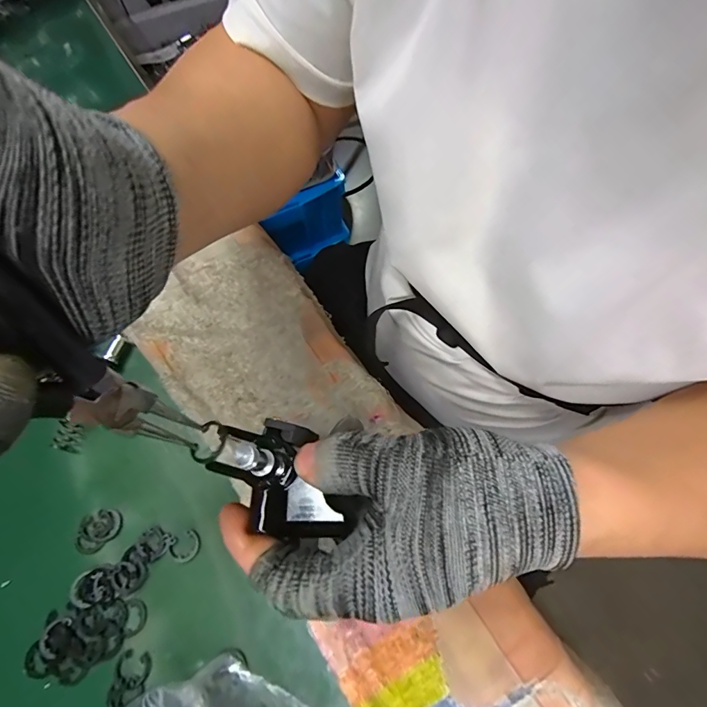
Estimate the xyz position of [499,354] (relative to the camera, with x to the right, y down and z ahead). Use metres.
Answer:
(0.094, 0.001, 0.259)

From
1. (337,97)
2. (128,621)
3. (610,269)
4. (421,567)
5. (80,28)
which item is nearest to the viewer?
(421,567)

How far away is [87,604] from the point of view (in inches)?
9.47

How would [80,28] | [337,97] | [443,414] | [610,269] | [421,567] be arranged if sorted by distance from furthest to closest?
[80,28] > [443,414] > [337,97] > [610,269] > [421,567]

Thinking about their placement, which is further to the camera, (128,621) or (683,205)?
(128,621)

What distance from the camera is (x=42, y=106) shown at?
0.093 m

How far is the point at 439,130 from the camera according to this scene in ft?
0.681

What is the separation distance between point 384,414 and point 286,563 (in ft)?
0.415

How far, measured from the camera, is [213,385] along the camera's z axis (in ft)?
0.957

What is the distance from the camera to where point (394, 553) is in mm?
152

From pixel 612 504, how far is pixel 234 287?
283mm

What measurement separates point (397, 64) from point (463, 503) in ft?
0.695

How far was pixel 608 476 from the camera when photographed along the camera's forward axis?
0.561 ft

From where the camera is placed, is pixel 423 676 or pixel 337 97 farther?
pixel 337 97

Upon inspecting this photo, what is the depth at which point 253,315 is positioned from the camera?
31.7cm

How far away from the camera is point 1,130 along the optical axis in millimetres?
85

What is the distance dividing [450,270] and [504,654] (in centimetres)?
22.0

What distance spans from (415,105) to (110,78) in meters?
0.708

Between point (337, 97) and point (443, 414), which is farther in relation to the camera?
point (443, 414)

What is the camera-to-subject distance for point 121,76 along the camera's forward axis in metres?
0.678

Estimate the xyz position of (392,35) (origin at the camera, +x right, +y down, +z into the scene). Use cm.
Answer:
(2.0, -15.8, 20.0)

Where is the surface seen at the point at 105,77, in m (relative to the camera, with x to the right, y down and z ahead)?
(-0.405, -0.452, 0.659)

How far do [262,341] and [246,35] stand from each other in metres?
0.192
